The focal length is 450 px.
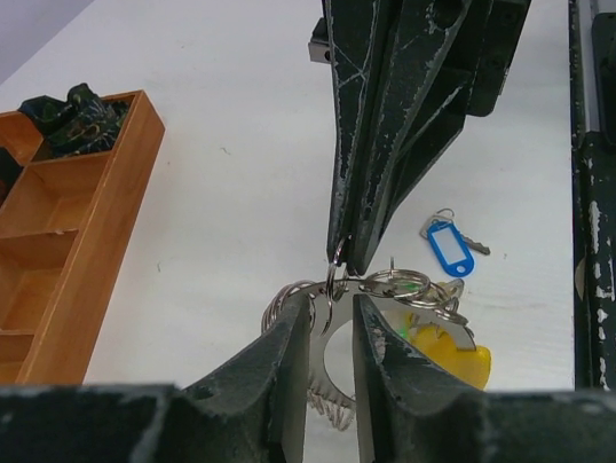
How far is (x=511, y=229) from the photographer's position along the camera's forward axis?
1.038ft

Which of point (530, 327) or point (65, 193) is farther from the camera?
point (65, 193)

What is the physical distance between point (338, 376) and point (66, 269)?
0.660 ft

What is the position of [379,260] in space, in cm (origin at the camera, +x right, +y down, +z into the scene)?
(5.2, 2.2, 32.5)

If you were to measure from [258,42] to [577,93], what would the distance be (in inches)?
14.37

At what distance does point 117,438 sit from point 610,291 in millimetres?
315

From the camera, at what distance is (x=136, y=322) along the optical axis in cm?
33.9

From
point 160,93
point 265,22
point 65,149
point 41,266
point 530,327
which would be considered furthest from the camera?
point 265,22

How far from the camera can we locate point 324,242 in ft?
1.138

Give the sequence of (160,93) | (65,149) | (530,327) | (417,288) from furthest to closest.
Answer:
(160,93) > (65,149) > (530,327) > (417,288)

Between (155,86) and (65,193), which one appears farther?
(155,86)

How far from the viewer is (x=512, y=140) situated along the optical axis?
371 mm

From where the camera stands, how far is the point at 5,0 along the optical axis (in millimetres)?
655

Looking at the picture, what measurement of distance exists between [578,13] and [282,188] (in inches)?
14.73

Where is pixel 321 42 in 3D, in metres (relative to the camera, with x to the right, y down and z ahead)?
(0.005, -0.075, 0.180)

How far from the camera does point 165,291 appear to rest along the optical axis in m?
0.351

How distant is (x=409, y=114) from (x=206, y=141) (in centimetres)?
36.3

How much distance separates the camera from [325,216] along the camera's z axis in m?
0.363

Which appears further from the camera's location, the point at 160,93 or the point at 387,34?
the point at 160,93

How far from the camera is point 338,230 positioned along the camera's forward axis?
0.139 m

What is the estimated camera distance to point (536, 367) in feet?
0.833

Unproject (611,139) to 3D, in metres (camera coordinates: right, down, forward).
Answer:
(0.238, -0.073, 0.335)

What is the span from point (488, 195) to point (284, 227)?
163mm
